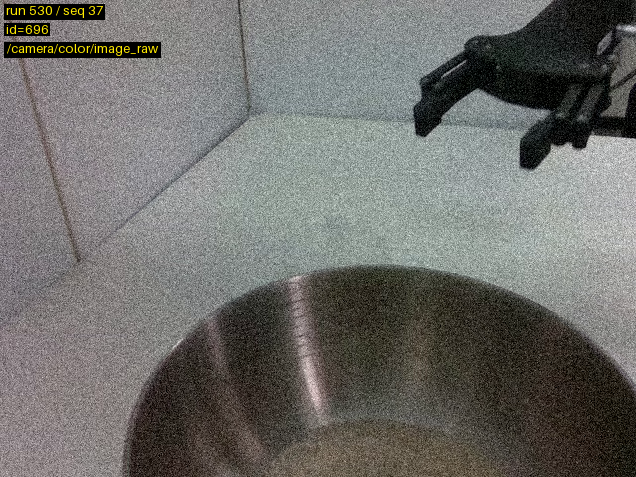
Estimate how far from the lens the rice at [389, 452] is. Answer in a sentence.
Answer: It's roughly 13.7 in from the lens.
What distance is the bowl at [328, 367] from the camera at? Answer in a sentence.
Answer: I'd say 14.4 in.
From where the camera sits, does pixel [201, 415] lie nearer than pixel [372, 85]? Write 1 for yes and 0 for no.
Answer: 1
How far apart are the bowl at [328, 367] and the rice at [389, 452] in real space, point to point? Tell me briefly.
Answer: Just about 2.3 in.
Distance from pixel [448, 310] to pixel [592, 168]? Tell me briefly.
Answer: Best guess: 15.1 in.
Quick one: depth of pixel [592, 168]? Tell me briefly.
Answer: About 25.5 in.
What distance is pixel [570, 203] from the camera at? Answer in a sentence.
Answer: Its depth is about 23.1 in.
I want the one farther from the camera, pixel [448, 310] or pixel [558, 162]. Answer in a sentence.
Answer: My answer is pixel [558, 162].
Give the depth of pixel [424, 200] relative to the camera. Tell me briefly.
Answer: 24.0 in from the camera.
